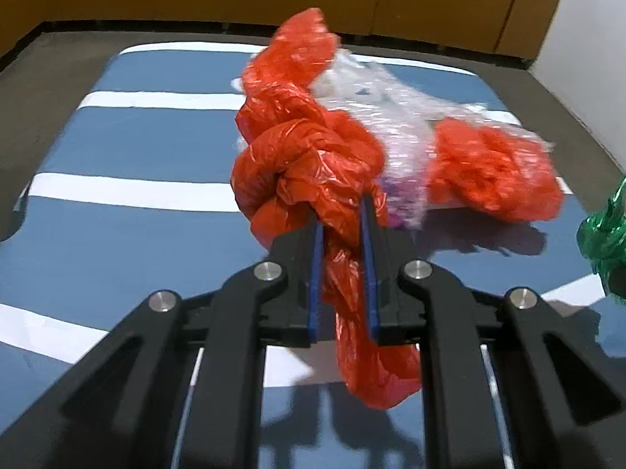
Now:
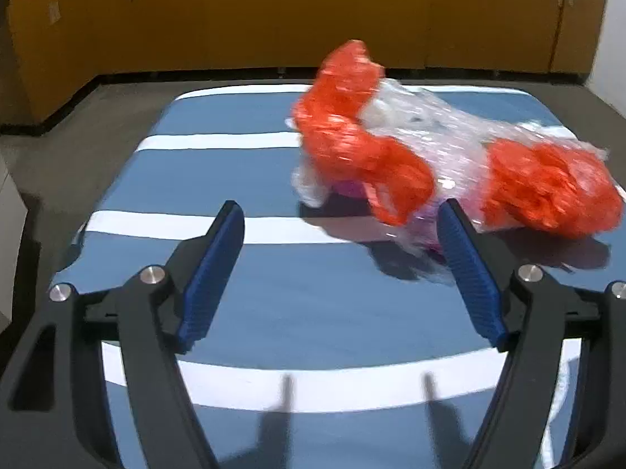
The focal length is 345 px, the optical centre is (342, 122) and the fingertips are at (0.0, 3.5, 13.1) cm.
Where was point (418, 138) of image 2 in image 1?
[368, 114]
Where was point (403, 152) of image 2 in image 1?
[353, 127]
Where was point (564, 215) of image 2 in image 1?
[506, 200]
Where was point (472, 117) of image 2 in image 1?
[421, 94]
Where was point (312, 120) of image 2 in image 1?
[262, 86]
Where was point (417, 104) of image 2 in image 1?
[368, 77]
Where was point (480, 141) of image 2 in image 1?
[428, 120]
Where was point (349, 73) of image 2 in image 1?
[305, 42]
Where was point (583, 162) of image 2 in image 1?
[528, 151]
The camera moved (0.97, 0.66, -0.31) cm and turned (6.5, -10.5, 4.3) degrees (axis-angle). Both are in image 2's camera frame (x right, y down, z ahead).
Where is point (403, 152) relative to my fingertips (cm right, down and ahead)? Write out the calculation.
Same point in image 1: (353, 127)
Lens distortion: small
Without the rotation = (353, 127) rotated by (-6.5, 10.5, -4.3) degrees = (420, 164)
Disparity in x = 420 - 403 = 17 px
Pixels from centre = 420 - 342 = 78 px
Depth = (focal length * move right - pixels from centre * move ahead) / disparity = (345 * 0.97 - 78 * (-0.31)) / 17 = (334.65 - (-24.18)) / 17 = 358.83 / 17 = 21.1 cm
Right of the camera = (x - centre x) * depth / focal length = (403 - 342) * 21.1 / 345 = 3.7 cm
Down from the camera = (y - centre y) * depth / focal length = (152 - 122) * 21.1 / 345 = 1.8 cm
From the fingertips = (right, down, depth) - fingertips = (3.7, 1.8, 21.1) - (0.0, 3.5, 13.1) = (3.7, -1.7, 8.0) cm
Between the fingers? no
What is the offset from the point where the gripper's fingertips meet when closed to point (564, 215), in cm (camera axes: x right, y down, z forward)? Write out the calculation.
Same point in image 1: (506, 200)
Lens distortion: too large to triangulate
Depth by eye ≈ 20.6 cm
Right of the camera ≈ 16.2 cm
Down from the camera ≈ 6.8 cm
From the fingertips = (right, down, depth) - fingertips = (16.2, 6.8, 20.6) - (0.0, 3.5, 13.1) = (16.2, 3.3, 7.5) cm
Between the fingers? no
